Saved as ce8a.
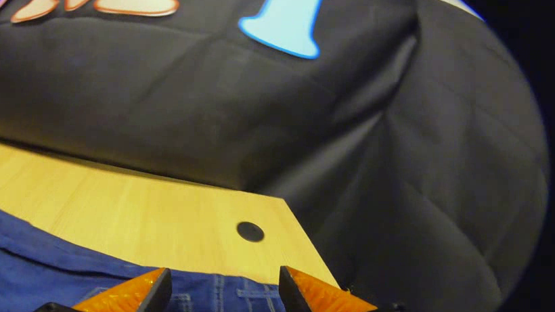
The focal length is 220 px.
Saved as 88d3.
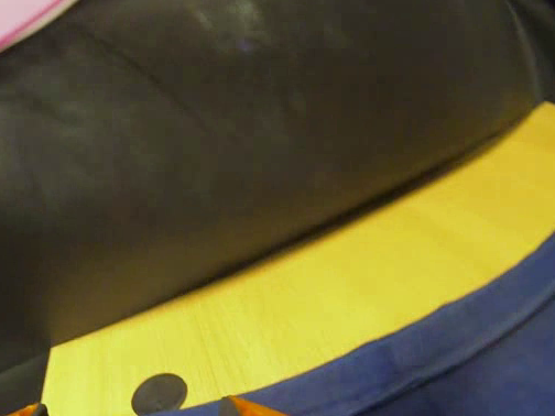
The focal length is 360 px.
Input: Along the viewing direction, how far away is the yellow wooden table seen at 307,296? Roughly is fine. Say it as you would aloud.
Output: thirty-four centimetres
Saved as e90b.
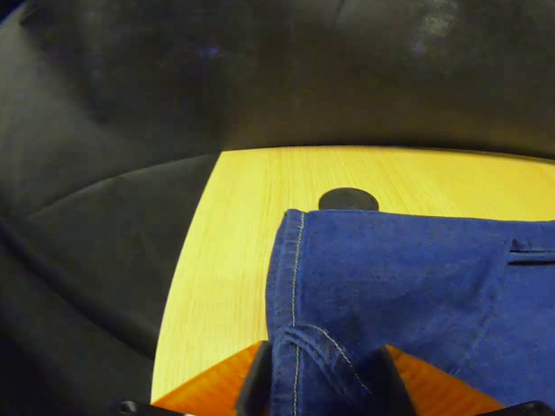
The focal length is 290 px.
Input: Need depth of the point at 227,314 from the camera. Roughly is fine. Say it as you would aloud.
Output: twenty centimetres
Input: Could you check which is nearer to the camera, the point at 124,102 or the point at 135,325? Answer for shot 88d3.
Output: the point at 124,102
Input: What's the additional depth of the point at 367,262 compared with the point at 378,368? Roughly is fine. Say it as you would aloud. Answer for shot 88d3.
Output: fourteen centimetres
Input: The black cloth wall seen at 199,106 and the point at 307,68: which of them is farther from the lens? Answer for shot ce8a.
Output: the point at 307,68
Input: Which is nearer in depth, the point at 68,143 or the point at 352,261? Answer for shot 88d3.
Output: the point at 68,143
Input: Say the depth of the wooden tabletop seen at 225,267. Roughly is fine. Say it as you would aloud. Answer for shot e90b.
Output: twenty-four centimetres
